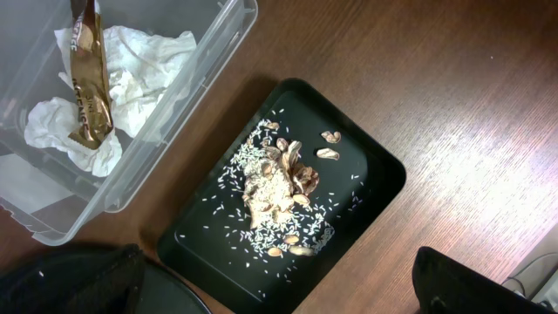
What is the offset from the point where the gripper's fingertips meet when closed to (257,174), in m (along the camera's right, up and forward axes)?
(-0.024, 0.013, 0.262)

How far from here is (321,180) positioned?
364 millimetres

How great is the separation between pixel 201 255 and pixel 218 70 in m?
0.24

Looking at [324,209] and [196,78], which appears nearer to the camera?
[196,78]

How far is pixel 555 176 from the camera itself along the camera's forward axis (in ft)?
1.22

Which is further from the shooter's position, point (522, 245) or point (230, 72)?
point (522, 245)

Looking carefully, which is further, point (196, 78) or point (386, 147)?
point (386, 147)

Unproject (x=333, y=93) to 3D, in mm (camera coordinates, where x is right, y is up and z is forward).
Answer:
(71, 78, 352)

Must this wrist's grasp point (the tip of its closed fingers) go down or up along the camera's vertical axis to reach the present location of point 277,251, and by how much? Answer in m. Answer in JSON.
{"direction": "down", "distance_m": 0.092}

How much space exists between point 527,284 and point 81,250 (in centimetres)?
158.6

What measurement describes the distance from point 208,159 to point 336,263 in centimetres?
20.8

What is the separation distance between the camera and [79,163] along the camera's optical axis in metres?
0.33

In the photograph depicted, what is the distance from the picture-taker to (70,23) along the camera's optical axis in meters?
0.32

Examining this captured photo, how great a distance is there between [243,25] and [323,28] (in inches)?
3.79

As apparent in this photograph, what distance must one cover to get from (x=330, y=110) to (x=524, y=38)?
25.8 cm

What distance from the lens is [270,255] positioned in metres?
0.38

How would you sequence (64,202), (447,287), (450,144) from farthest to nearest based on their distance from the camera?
(450,144) → (64,202) → (447,287)

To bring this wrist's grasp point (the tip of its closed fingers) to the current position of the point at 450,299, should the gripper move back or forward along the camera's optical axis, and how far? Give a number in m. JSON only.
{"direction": "back", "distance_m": 0.020}

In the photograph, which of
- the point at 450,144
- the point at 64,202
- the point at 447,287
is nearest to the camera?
the point at 447,287

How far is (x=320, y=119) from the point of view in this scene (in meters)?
0.35

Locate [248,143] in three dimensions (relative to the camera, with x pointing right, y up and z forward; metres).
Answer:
(-0.036, 0.016, 0.355)

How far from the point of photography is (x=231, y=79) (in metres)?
0.35

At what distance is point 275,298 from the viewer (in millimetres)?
387

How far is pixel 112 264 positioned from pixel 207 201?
0.962ft

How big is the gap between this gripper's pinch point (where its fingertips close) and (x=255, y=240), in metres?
0.29

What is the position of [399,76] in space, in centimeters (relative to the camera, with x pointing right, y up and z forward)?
(15.3, 9.9, 35.0)

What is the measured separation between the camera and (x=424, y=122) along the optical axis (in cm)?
35.9
